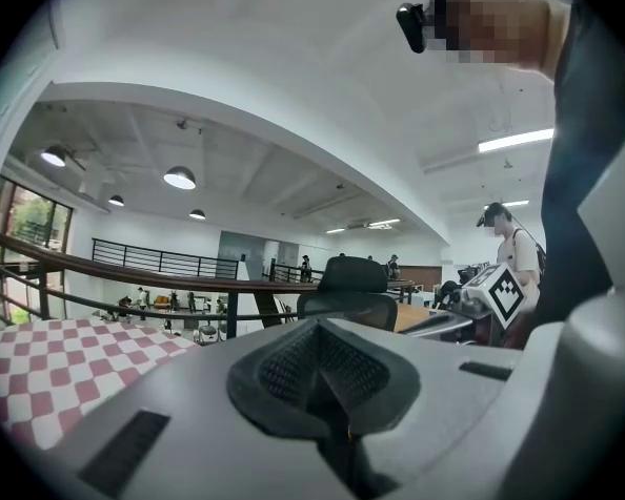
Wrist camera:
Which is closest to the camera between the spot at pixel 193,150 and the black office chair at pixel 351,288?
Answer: the black office chair at pixel 351,288
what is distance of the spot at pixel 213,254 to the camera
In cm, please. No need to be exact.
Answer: 571 centimeters
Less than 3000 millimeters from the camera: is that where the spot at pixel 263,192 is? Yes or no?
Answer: no
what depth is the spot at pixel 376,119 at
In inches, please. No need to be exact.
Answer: 75 inches
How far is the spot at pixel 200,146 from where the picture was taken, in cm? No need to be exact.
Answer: 290 centimeters
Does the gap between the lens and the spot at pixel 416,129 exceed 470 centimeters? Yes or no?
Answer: no
